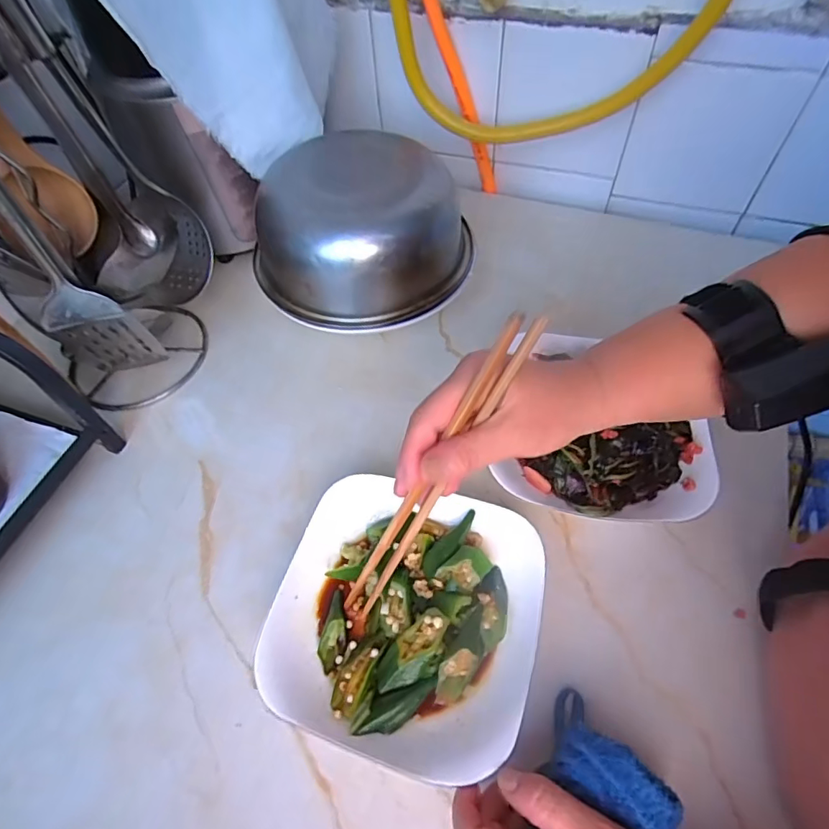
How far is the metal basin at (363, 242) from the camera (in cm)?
46.7
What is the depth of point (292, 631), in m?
0.34
